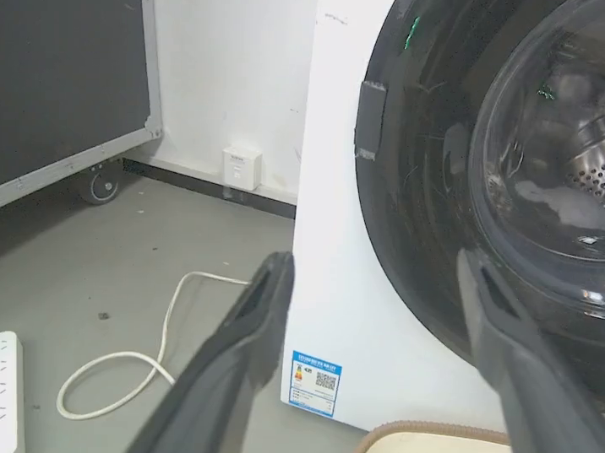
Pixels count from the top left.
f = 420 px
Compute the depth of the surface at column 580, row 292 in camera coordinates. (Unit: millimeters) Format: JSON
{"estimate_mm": 374}

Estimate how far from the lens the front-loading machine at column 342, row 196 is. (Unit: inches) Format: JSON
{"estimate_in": 16.3}

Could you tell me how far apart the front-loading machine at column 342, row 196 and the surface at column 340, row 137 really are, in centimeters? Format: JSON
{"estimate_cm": 5.9}

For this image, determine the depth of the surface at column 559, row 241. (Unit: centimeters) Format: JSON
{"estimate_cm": 37.8}

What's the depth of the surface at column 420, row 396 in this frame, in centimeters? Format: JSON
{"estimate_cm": 49.7}

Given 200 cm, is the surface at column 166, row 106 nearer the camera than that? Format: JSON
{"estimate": true}

